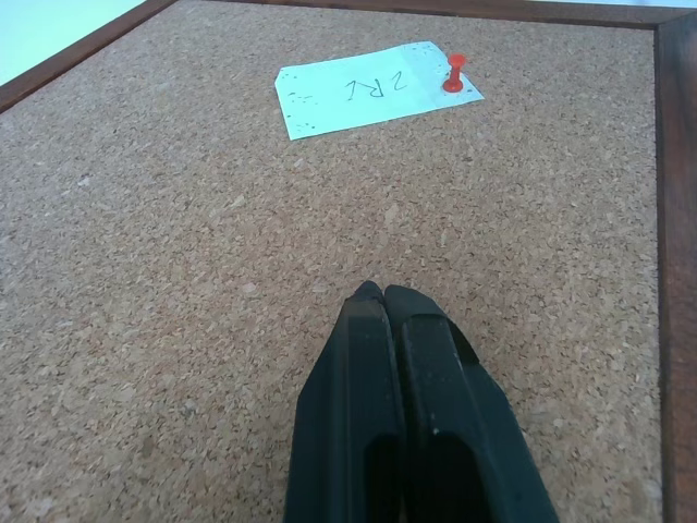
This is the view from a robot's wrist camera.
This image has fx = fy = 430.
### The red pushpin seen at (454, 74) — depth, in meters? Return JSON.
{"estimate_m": 0.165}

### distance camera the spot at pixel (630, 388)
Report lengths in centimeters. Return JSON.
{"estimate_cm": 8.9}

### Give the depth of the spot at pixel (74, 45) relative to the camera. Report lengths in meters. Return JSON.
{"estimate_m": 0.229}

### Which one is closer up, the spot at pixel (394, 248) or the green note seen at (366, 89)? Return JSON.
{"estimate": "spot at pixel (394, 248)"}

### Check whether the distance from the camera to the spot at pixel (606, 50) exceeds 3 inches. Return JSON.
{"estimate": true}

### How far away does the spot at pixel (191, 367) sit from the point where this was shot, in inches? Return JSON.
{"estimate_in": 4.0}

